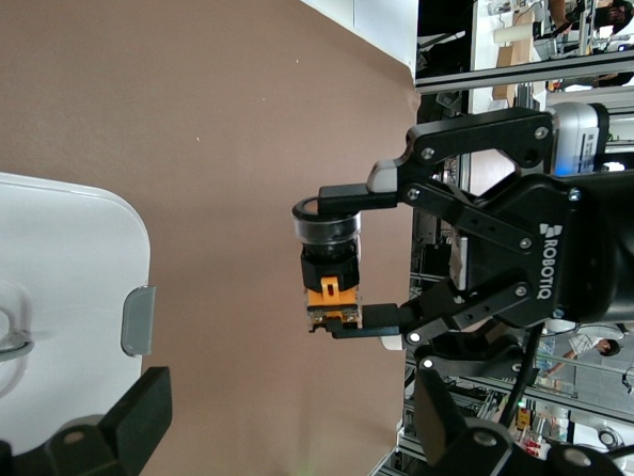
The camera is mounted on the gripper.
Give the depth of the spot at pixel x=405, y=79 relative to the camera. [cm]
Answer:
about 118.0 cm
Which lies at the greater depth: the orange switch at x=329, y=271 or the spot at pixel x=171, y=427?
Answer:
the spot at pixel x=171, y=427
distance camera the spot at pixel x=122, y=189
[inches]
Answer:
about 20.2 in
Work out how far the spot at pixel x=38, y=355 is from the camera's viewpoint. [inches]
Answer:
about 12.4 in
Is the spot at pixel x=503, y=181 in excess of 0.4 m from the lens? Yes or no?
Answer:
no
